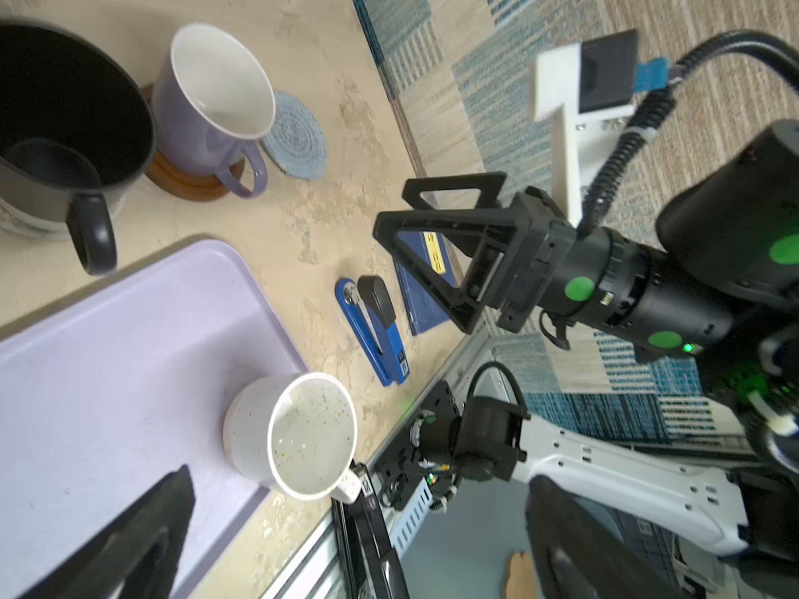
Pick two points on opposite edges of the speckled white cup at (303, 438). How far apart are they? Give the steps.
Real size: about 11.0 cm
Endpoints: (224, 443), (357, 436)
Size in the image = sqrt((357 - 224)^2 + (443 - 436)^2) = 133 px
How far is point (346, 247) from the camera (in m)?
0.468
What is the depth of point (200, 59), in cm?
29.2
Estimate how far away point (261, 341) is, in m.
0.354
